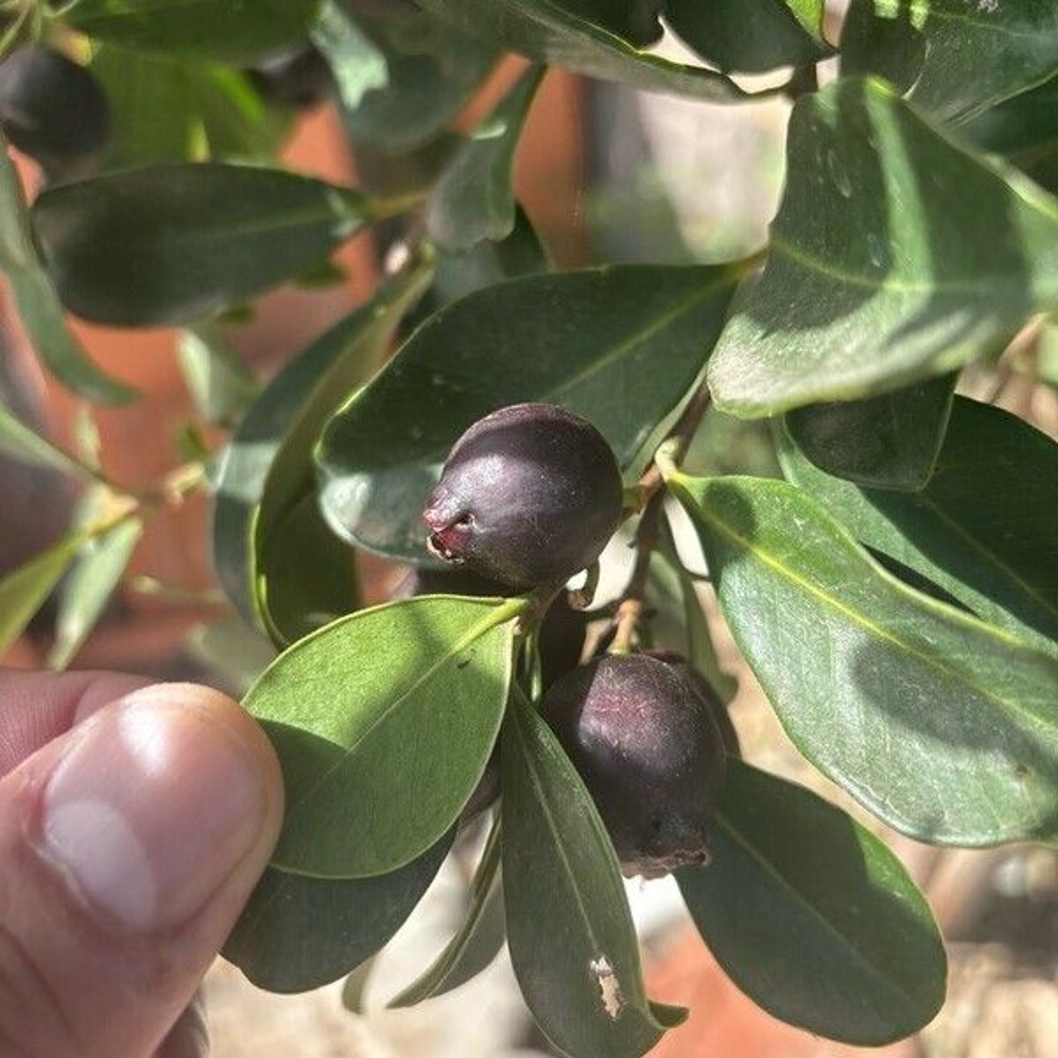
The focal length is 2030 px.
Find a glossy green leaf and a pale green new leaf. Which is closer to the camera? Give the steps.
Glossy green leaf: pixel (543, 358), depth ≈ 21.0 cm
Pale green new leaf: pixel (383, 727), depth ≈ 18.7 cm
Depths: 18.7 < 21.0
Closer to the camera: pale green new leaf
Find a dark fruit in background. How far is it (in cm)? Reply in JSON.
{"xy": [642, 757], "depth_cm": 18.6}
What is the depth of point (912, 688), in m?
0.175
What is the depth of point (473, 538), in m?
0.185
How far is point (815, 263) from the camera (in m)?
0.168
